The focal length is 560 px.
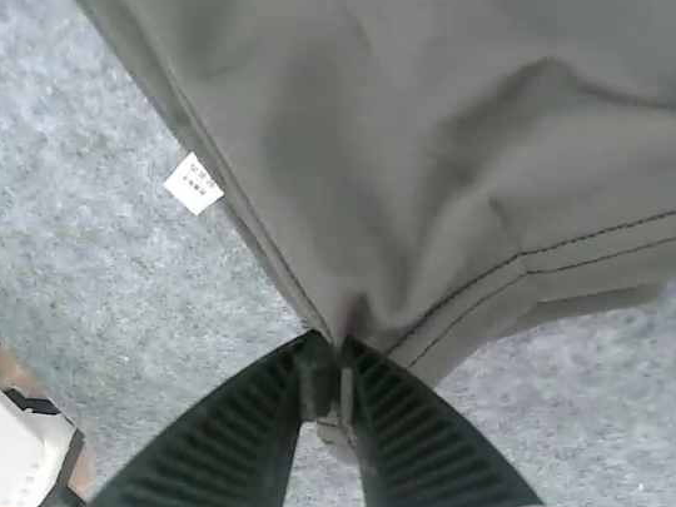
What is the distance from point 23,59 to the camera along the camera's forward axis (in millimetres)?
174

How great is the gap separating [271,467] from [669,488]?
19.1 centimetres

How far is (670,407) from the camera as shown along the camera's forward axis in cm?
19.4

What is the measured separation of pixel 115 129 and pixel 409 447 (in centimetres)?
13.7

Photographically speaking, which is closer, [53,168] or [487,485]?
[487,485]

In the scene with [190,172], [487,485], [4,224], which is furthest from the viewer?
[4,224]

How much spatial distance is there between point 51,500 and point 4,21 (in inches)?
8.15

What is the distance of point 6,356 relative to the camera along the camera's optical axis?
237 mm

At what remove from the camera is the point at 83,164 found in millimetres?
188

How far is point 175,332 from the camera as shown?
0.215m

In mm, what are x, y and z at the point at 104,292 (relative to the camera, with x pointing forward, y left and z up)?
(212, 85, -14)

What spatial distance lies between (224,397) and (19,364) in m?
0.167

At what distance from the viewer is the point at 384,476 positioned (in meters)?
0.089

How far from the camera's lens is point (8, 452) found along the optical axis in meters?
0.213

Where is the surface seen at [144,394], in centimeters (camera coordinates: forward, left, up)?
(23.1, 7.7, -5.7)

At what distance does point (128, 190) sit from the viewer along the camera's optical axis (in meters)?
0.190

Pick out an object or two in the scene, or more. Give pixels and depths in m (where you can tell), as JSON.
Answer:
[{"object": "olive shirt", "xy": [457, 144]}, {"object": "small white label", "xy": [192, 182], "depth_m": 0.184}]
